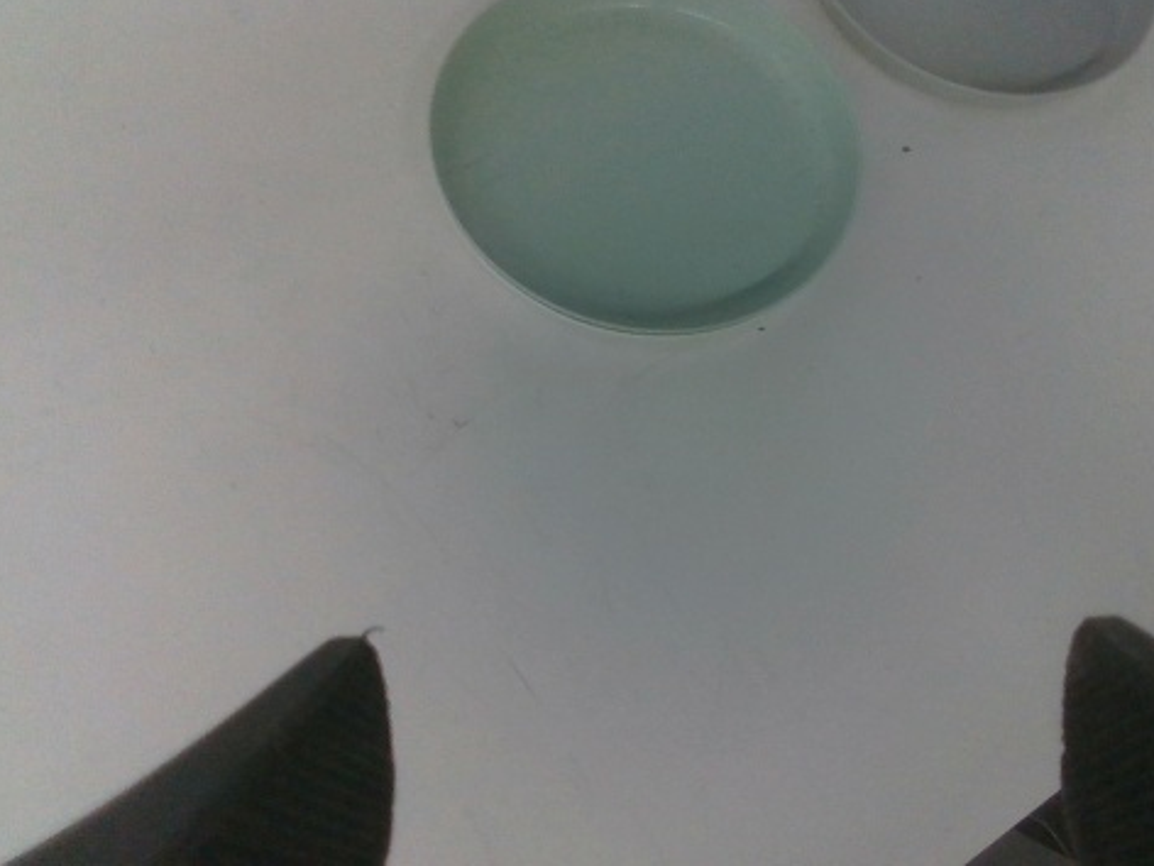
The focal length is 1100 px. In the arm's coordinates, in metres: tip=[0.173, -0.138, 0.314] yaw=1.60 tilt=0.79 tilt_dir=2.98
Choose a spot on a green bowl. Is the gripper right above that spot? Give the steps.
Green bowl: at (644, 133)
Where the gripper would land: (577, 831)
Offset right in the picture ≈ 0.030 m
Offset up in the picture ≈ 0.289 m
Picture right, in the arm's axes = (cos(yaw), sin(yaw)) = (cos(1.60), sin(1.60)) = (-0.029, 1.000)
Picture up, in the arm's axes = (-sin(yaw), cos(yaw)) = (-1.000, -0.029)
Move = offset right · picture right + offset up · picture up = 0.030 · (-0.029, 1.000) + 0.289 · (-1.000, -0.029) = (-0.290, 0.022) m
Target = tip + move = (0.173, -0.138) + (-0.290, 0.022) = (-0.117, -0.116) m
Distance to move = √((-0.290)² + 0.022²) = 0.291 m
Lined up (within 0.02 m)? 0.291 ≥ 0.02, so no
